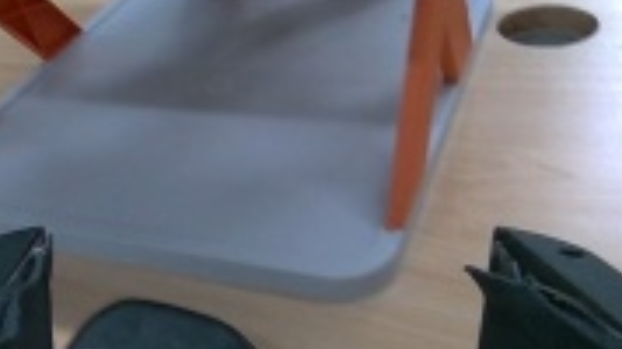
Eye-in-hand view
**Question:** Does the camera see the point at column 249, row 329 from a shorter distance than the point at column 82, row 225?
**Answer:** yes

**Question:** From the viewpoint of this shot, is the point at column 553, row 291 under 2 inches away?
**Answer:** no

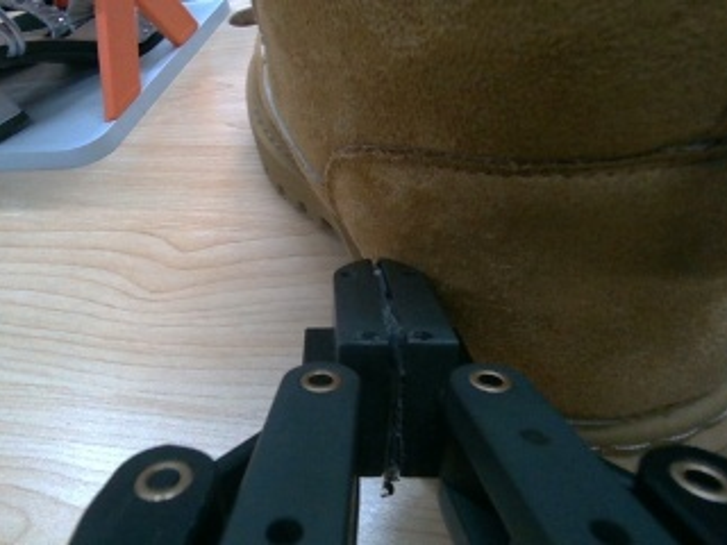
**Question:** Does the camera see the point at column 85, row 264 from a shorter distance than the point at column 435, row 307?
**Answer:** no

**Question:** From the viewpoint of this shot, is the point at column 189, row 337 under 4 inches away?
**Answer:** no

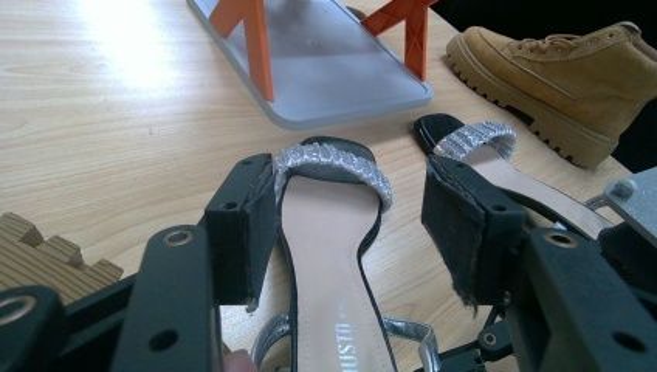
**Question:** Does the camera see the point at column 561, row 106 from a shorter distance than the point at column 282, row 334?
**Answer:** no

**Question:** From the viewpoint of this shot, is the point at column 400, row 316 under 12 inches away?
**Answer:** yes

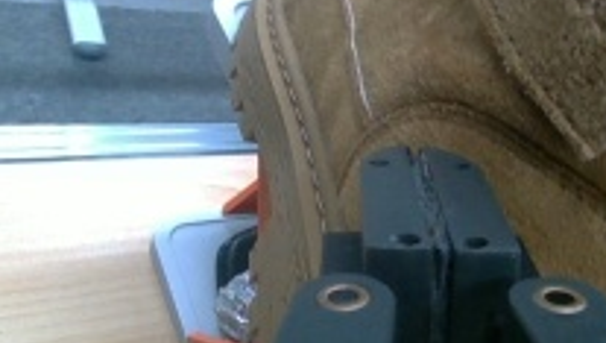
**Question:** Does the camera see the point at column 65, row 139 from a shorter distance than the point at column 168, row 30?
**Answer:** yes

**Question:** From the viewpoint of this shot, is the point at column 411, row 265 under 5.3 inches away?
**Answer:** yes

